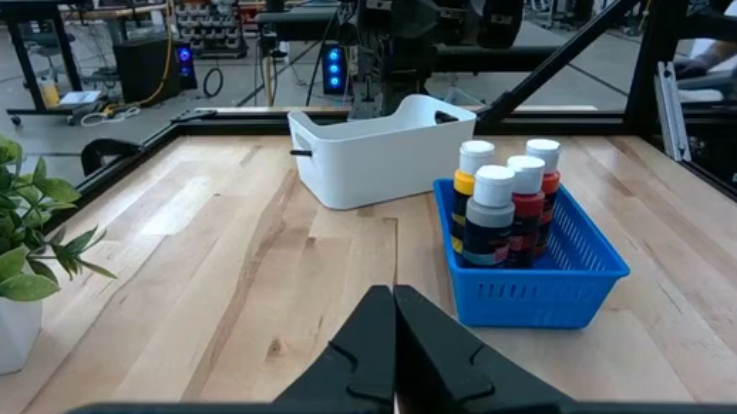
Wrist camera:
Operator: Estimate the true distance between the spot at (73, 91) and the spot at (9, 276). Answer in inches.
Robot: My estimate is 207.8 in.
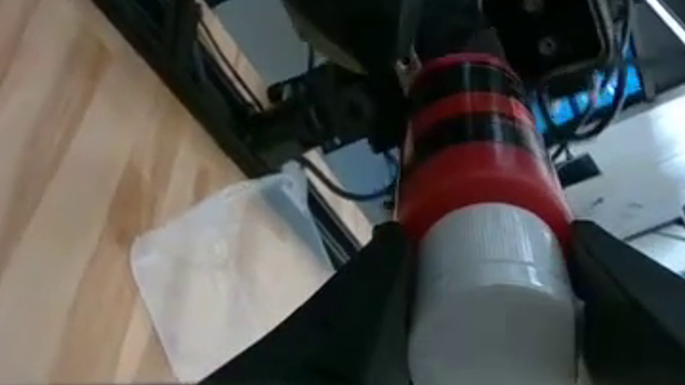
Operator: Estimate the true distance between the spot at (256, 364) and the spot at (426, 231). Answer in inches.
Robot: My estimate is 1.7 in.
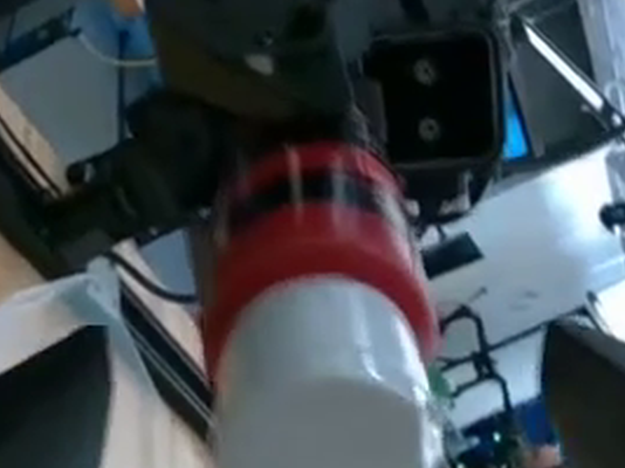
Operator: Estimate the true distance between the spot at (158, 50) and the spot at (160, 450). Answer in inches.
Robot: My estimate is 22.0 in.
